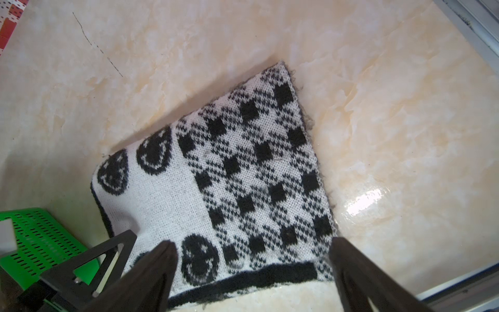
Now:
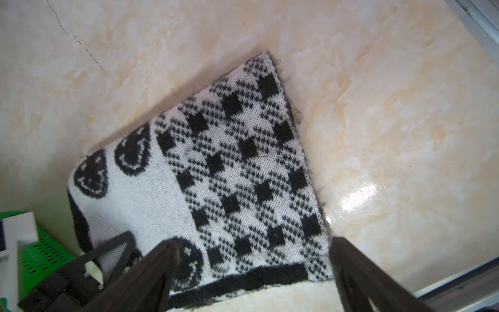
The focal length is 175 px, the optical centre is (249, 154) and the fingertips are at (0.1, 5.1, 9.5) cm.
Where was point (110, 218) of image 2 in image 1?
[130, 215]
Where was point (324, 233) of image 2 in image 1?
[335, 234]
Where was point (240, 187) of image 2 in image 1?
[255, 188]
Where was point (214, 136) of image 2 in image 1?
[231, 140]
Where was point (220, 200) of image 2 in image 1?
[236, 200]
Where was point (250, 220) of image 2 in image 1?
[264, 220]
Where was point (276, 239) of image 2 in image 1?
[289, 238]
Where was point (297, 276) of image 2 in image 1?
[306, 275]
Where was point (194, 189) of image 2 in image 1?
[212, 190]
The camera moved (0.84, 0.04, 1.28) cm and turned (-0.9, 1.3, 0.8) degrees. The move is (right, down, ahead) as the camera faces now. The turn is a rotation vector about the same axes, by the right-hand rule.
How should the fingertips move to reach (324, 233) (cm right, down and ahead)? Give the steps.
Same point in image 1: (335, 234)
Lens distortion: small
Without the rotation = (335, 234) rotated by (0.9, -1.3, -0.8) degrees = (331, 229)
Parallax in x = 331 - 324 = 7 px, too small to triangulate
Estimated depth: about 18.4 cm
Right of the camera: about 8.0 cm
Down from the camera: about 7.8 cm
Offset = (right, down, depth) - fingertips = (8.0, 7.8, 18.4) - (0.1, 5.1, 9.5) = (7.9, 2.7, 8.9) cm
Is that point where the fingertips would close? no
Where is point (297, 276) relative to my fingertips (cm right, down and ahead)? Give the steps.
Same point in image 1: (306, 275)
Lens distortion: small
Without the rotation = (306, 275) rotated by (0.9, -1.3, -0.8) degrees = (303, 269)
Parallax in y = 269 - 276 = -7 px, too small to triangulate
Estimated depth: about 19.8 cm
Right of the camera: about 5.4 cm
Down from the camera: about 12.9 cm
Offset = (right, down, depth) - fingertips = (5.4, 12.9, 19.8) - (0.1, 5.1, 9.5) = (5.3, 7.8, 10.3) cm
Is that point where the fingertips would close? no
